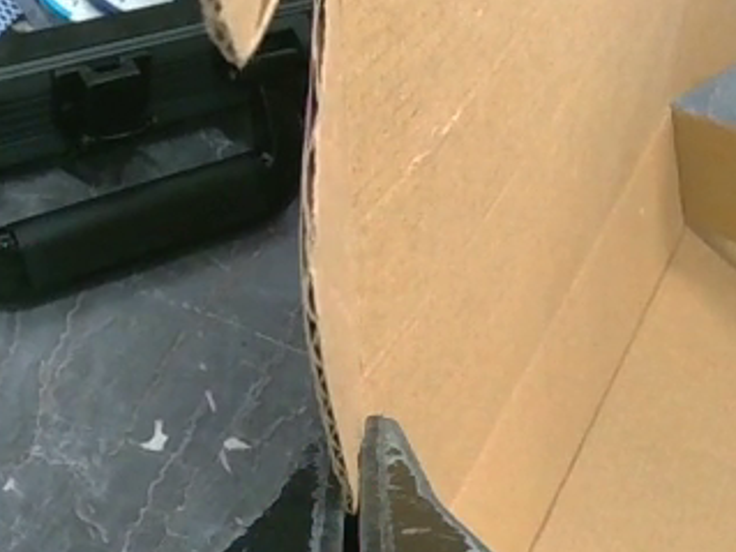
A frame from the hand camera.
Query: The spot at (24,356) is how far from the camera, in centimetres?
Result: About 32.3 cm.
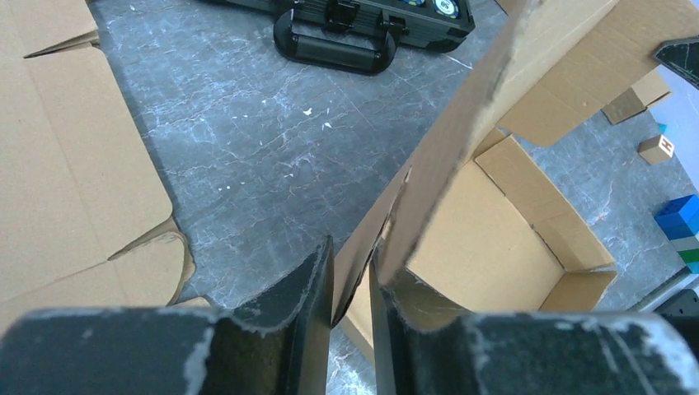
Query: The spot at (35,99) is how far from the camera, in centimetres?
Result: About 27.8 cm.
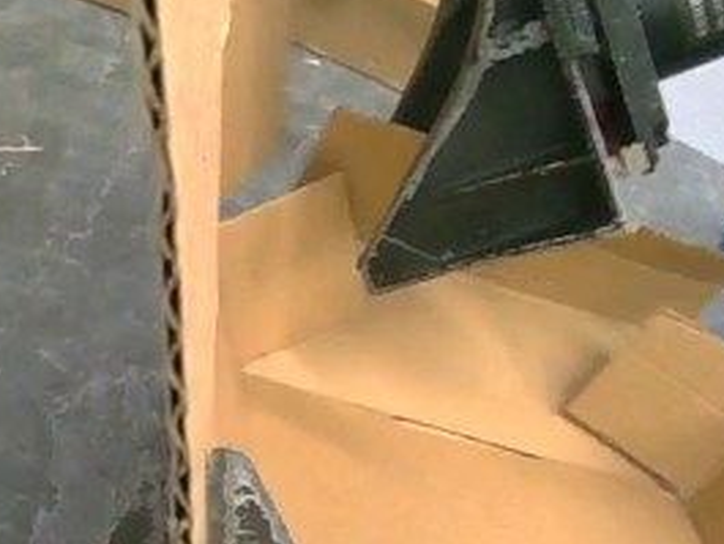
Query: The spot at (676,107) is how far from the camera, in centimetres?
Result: About 78.7 cm.
